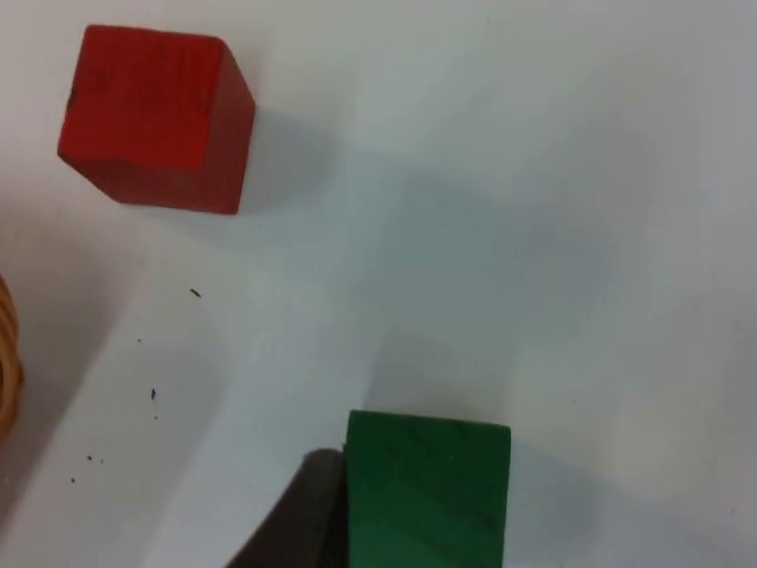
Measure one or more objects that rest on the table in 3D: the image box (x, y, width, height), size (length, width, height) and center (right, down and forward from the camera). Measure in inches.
1. red cube: [58, 25, 197, 189], [2.0, 2.0, 2.0], [-3.0, -2.2, 10.5] in

